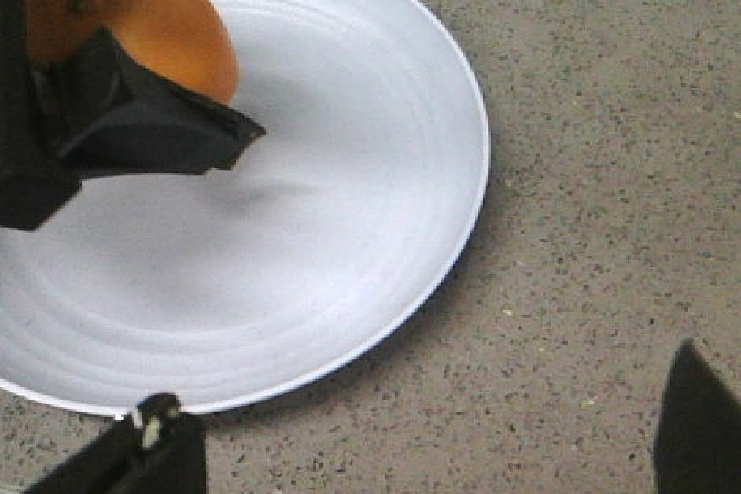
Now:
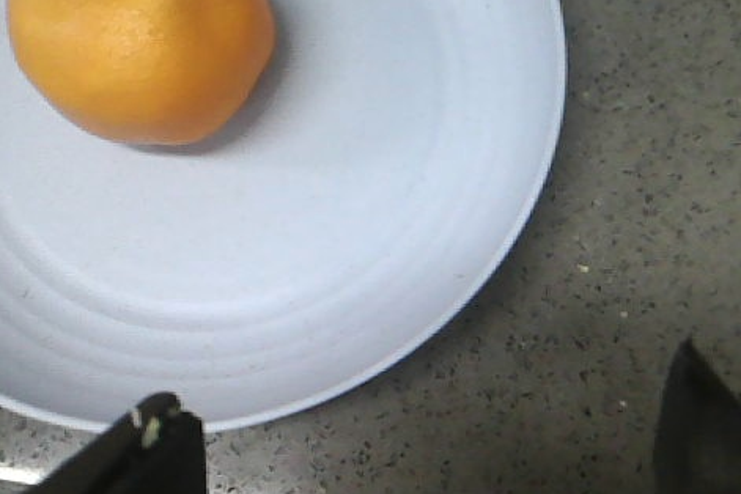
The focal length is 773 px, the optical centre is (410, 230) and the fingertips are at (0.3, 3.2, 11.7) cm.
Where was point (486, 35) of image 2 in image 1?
[429, 133]
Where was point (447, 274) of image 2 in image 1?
[394, 304]
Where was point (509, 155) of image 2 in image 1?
[445, 217]
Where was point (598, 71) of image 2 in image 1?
[519, 166]
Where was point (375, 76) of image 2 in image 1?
[338, 161]
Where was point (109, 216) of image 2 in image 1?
[105, 260]
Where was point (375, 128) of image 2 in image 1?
[337, 199]
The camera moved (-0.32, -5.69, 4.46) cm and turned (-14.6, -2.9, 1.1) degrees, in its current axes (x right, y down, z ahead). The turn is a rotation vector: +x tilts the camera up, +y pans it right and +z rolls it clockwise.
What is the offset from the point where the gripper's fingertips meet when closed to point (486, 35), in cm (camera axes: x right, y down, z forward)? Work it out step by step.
In image 1: (429, 133)
Lens distortion: small
With the camera's turn undone = (429, 133) rotated by (14.6, 2.9, -1.1) degrees = (467, -80)
Parallax in y = -80 - 35 = -115 px
Pixels from centre = -80 - 230 = -310 px
Depth = (focal length · move down - pixels from centre · move ahead) / parallax = (773 · (-5.69) - (-310) · 4.46) / (-115) = (-4398.37 - (-1382.6)) / (-115) = -3015.77 / (-115) = 26.2 cm
Right of the camera = (x - centre x) · depth / focal length = (486 - 410) · 26.2 / 773 = 2.6 cm
Down from the camera = (y - centre y) · depth / focal length = (35 - 230) · 26.2 / 773 = -6.6 cm
Offset = (right, down, depth) - fingertips = (2.6, -6.6, 26.2) - (0.3, 3.2, 11.7) = (2.3, -9.8, 14.5) cm
Between the fingers? no
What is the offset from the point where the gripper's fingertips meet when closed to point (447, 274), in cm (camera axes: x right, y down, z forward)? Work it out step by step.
In image 1: (394, 304)
Lens distortion: small
With the camera's turn undone = (394, 304) rotated by (14.6, 2.9, -1.1) degrees = (433, 106)
Parallax in y = 106 - 274 = -168 px
Pixels from centre = 106 - 230 = -124 px
Depth = (focal length · move down - pixels from centre · move ahead) / parallax = (773 · (-5.69) - (-124) · 4.46) / (-168) = (-4398.37 - (-553.04)) / (-168) = -3845.33 / (-168) = 22.9 cm
Right of the camera = (x - centre x) · depth / focal length = (447 - 410) · 22.9 / 773 = 1.1 cm
Down from the camera = (y - centre y) · depth / focal length = (274 - 230) · 22.9 / 773 = 1.3 cm
Offset = (right, down, depth) - fingertips = (1.1, 1.3, 22.9) - (0.3, 3.2, 11.7) = (0.8, -1.9, 11.2) cm
Between the fingers? no
